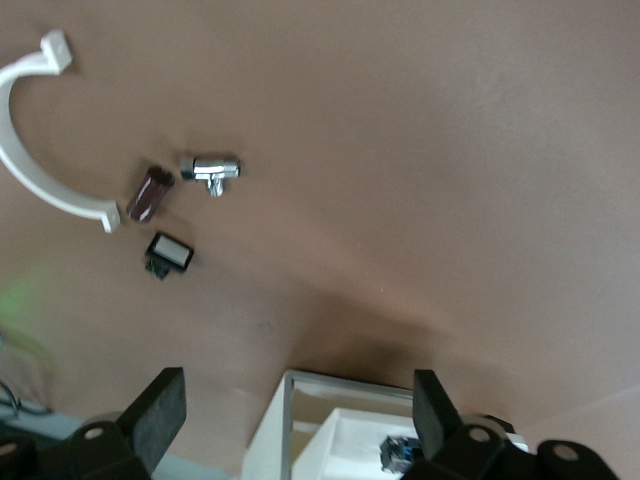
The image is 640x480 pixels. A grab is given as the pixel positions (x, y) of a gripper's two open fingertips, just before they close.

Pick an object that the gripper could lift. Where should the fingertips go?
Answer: [[145, 222], [200, 270]]

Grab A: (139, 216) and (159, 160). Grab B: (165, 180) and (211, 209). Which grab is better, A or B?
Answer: A

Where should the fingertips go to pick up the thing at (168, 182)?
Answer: [[131, 179], [171, 203]]

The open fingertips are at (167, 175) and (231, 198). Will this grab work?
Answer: No

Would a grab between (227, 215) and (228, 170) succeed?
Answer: No

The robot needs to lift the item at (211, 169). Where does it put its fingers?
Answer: [[208, 148], [216, 197]]

